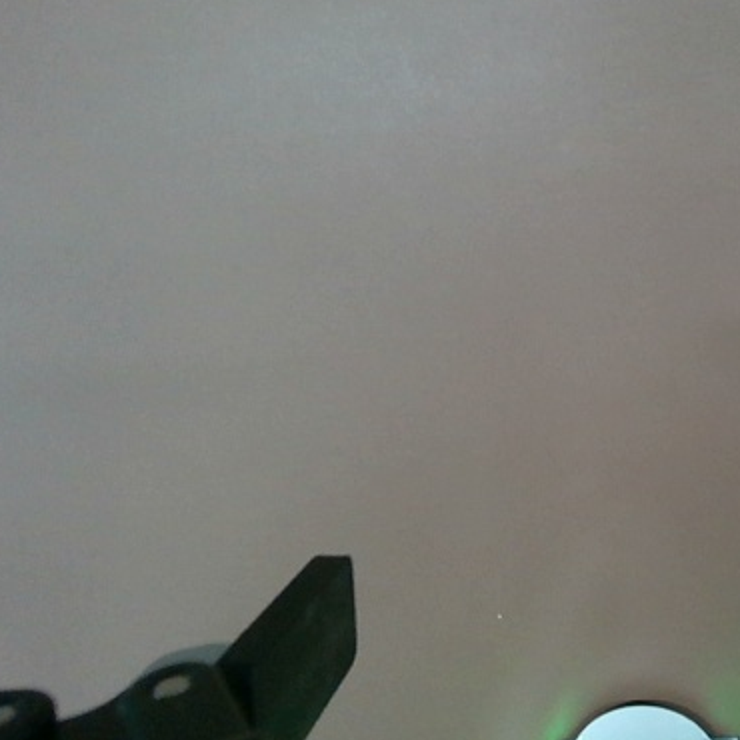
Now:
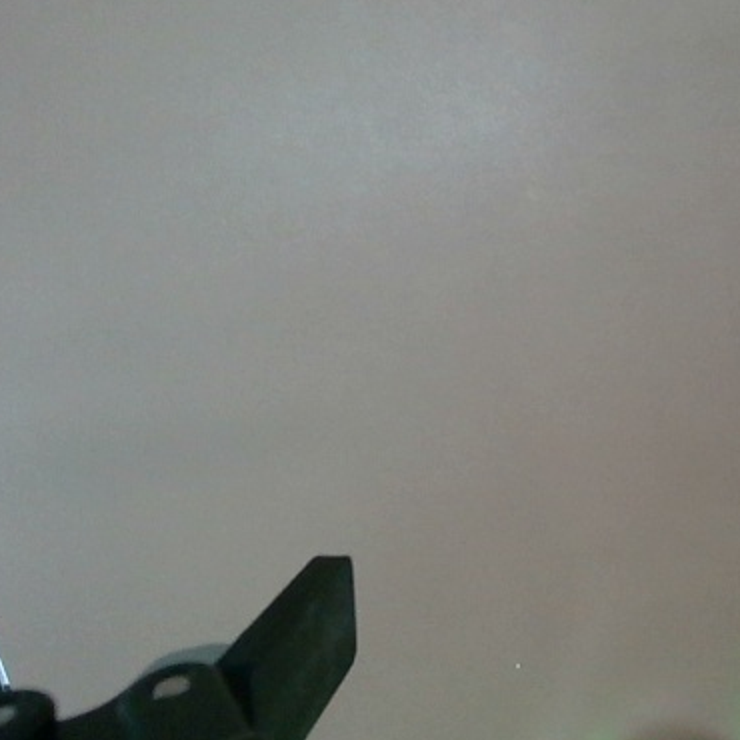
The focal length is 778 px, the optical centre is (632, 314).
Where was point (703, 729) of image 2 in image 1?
[673, 687]
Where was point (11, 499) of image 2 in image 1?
out of view
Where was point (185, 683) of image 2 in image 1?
on the gripper
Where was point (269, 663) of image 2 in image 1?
on the gripper
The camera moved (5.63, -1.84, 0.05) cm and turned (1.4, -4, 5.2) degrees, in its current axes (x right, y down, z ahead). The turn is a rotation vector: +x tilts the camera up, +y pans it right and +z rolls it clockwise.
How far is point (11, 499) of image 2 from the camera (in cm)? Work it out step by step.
Match in image 1: out of view, so can't triangulate
Depth ≈ 71.1 cm
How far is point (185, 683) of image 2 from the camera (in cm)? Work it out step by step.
Match in image 1: it moves with the camera, so can't triangulate
Depth ≈ 10.8 cm
